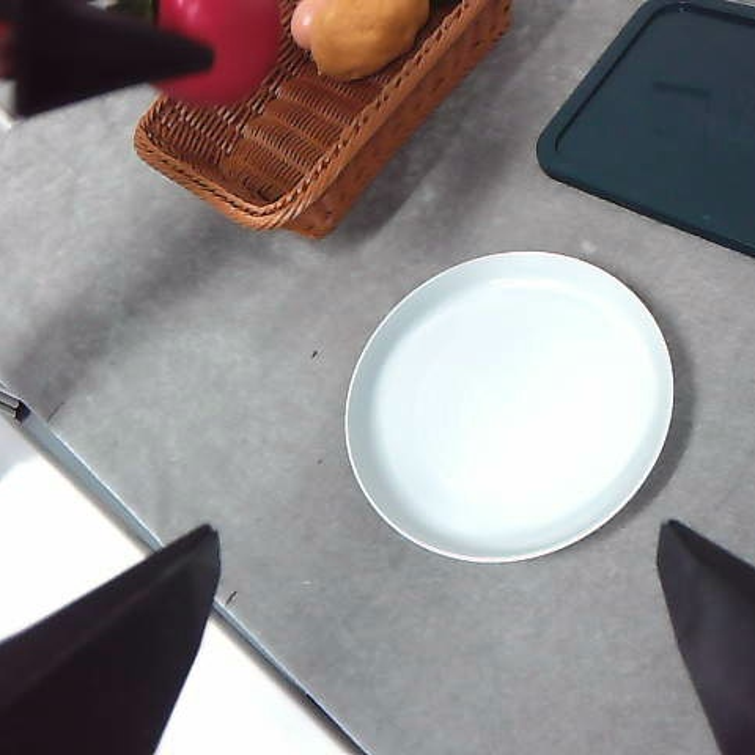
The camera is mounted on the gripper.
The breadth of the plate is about 0.18 metres.
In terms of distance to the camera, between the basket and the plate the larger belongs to the basket.
